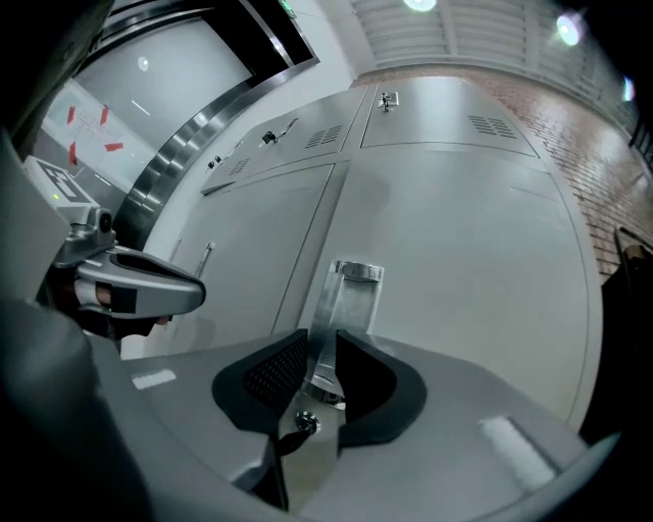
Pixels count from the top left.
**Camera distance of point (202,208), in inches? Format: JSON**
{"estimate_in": 15.8}

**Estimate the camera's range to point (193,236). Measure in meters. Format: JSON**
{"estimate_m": 0.344}

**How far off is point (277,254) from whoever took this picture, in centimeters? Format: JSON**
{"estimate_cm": 17.5}

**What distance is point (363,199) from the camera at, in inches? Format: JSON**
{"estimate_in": 6.1}

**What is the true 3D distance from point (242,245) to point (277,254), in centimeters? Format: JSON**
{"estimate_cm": 7.9}

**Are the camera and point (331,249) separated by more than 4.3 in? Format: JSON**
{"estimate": true}

